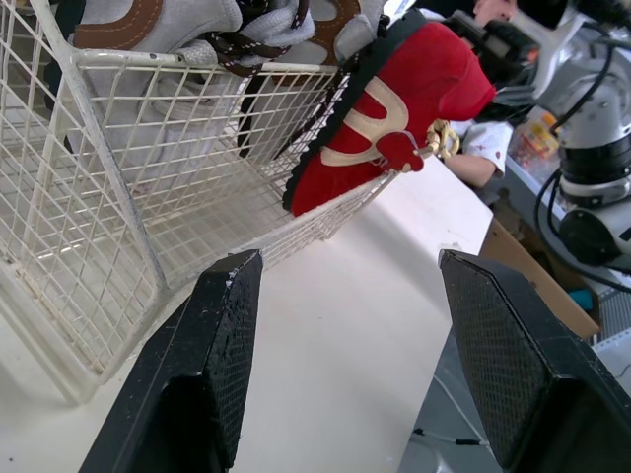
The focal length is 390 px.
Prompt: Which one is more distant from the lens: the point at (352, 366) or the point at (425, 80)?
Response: point at (352, 366)

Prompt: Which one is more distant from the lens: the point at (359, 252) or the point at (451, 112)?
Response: point at (359, 252)

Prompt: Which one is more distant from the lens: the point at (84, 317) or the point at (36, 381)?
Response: point at (84, 317)

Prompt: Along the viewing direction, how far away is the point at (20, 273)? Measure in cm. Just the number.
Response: 19.9

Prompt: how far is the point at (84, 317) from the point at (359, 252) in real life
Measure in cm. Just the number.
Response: 25.7

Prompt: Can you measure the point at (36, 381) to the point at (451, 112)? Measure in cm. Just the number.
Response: 24.5

